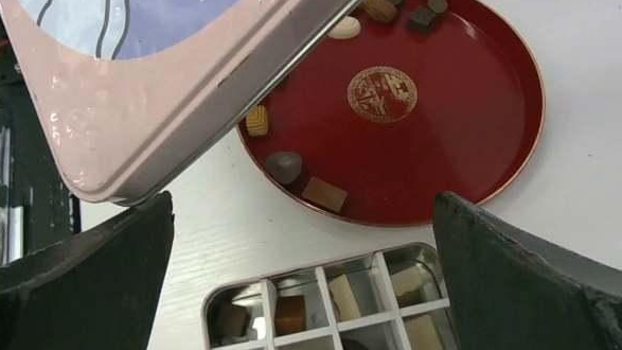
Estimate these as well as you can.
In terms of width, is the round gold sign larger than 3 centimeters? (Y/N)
Y
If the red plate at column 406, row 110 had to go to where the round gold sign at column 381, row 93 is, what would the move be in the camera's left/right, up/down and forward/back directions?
left 2 centimeters / up 2 centimeters / forward 1 centimeter
